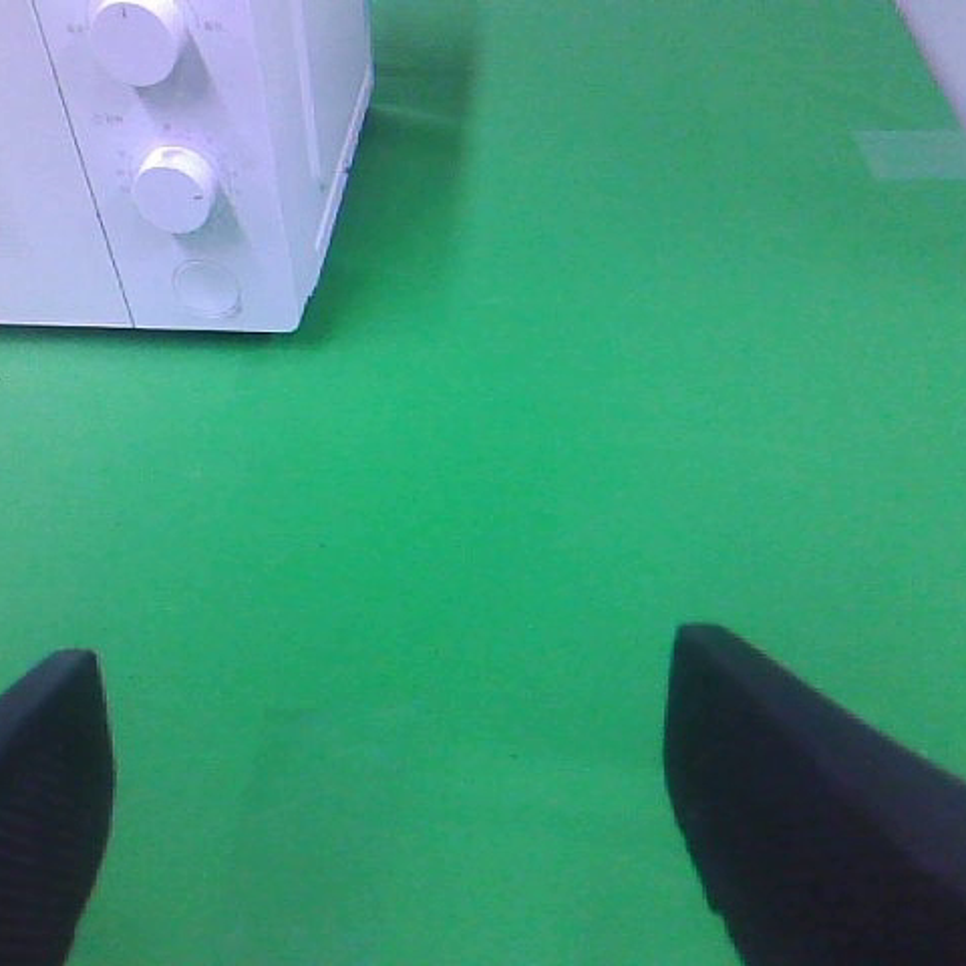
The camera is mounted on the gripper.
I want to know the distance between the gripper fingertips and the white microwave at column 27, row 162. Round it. 43 cm
